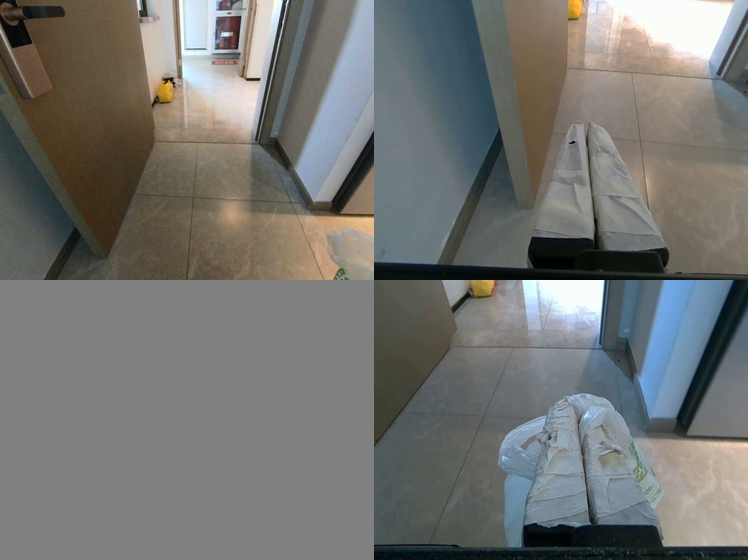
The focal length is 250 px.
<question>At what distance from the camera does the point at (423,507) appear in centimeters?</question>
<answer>82.0</answer>
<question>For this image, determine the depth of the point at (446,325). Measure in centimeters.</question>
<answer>153.5</answer>
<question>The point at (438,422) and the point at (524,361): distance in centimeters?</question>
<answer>58.7</answer>
